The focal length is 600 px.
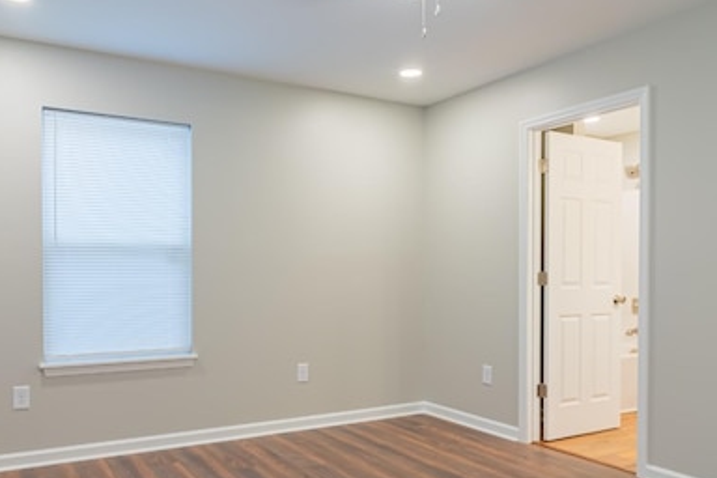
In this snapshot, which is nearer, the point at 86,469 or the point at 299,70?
the point at 86,469

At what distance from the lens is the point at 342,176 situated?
180 inches

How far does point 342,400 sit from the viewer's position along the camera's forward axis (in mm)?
4468

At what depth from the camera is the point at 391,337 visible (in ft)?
15.5

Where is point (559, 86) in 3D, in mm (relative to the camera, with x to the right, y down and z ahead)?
(1240, -937, 3924)

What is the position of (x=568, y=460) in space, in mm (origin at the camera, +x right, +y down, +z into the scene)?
(1281, 1363, 3671)

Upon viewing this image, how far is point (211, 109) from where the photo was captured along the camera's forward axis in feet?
13.3

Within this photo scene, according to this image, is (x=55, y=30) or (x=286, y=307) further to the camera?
(x=286, y=307)

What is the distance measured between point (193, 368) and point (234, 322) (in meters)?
0.42

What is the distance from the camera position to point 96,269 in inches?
142

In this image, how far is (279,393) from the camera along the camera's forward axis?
4.19 m

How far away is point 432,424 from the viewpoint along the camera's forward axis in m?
4.44

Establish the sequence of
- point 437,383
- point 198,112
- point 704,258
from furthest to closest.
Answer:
point 437,383, point 198,112, point 704,258

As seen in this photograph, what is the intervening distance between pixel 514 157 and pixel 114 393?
3039mm

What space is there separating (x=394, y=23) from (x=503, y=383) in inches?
96.7

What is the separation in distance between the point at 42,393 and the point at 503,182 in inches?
129

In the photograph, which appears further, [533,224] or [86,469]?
[533,224]

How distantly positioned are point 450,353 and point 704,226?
202 cm

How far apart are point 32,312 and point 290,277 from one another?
5.58 feet

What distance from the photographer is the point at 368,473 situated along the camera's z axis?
10.9 ft

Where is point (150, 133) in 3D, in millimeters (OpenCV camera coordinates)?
(-1351, -675, 3847)

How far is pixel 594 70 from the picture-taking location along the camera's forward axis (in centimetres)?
372

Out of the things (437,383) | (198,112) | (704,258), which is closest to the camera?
(704,258)
